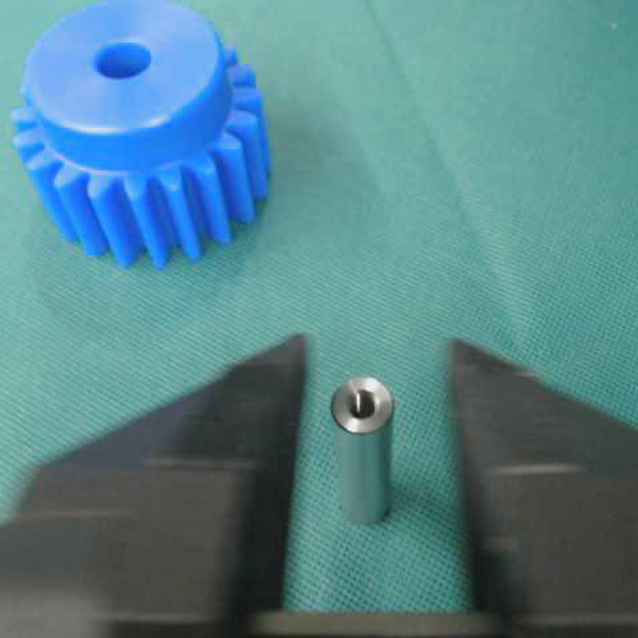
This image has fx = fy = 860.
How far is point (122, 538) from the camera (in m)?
0.08
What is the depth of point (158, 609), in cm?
7.8
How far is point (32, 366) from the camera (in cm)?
22.0
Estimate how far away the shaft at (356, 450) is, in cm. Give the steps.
Actual size ≈ 1.1 cm
Endpoints: (335, 450), (391, 450)
Size in pixels = 391 - 335 = 56 px
Distance = focal length * actual size / size in pixels = 860 * 1.1 / 56 = 16.9 cm
